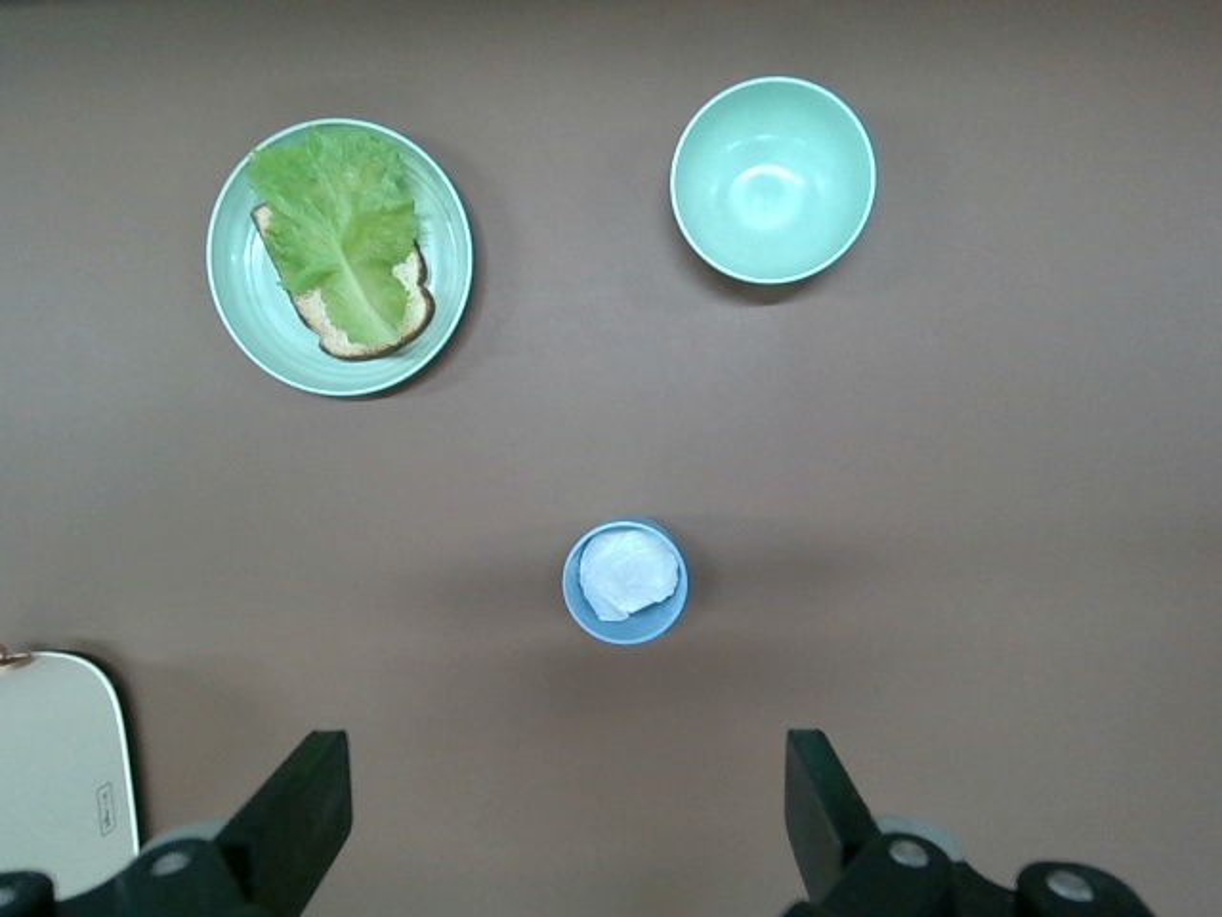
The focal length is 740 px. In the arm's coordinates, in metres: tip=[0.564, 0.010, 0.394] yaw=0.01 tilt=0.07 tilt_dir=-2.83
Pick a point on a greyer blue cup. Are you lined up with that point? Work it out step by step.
Greyer blue cup: at (652, 621)
Going straight down, the gripper lands at: (638, 491)
Gap right in the picture ≈ 0.011 m
Gap up in the picture ≈ -0.079 m
Picture right, in the arm's axes = (cos(yaw), sin(yaw)) = (cos(0.01), sin(0.01)) = (1.000, 0.010)
Picture up, in the arm's axes = (-sin(yaw), cos(yaw)) = (-0.010, 1.000)
Move = gap right · picture right + gap up · picture up = 0.011 · (1.000, 0.010) + (-0.079) · (-0.010, 1.000) = (0.012, -0.079) m
Goal = tip + move = (0.564, 0.010) + (0.012, -0.079) = (0.576, -0.069) m
Length of the move = √(0.012² + (-0.079)²) = 0.080 m
Lined up (within 0.02 m)? 0.080 ≥ 0.02, so no
